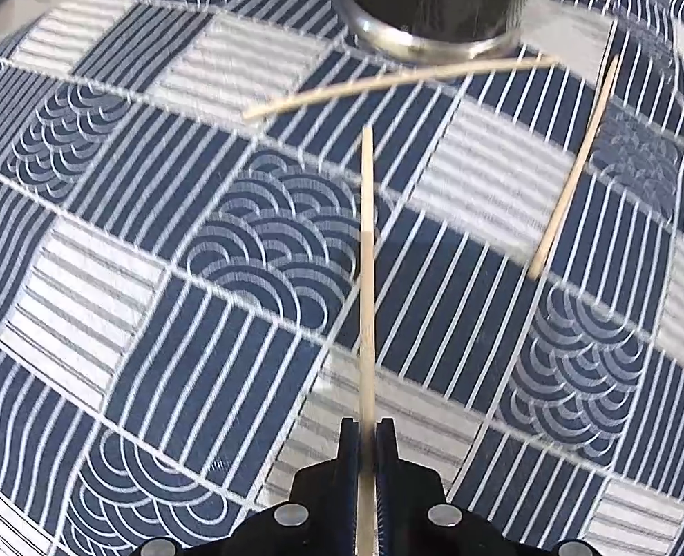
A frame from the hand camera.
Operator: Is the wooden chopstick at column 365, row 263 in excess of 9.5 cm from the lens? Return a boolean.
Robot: true
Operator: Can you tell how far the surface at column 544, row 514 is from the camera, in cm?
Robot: 15
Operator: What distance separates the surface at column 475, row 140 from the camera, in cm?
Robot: 20
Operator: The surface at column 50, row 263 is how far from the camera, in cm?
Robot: 17
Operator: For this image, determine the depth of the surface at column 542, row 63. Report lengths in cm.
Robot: 22
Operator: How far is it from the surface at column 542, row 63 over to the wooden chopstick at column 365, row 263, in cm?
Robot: 18
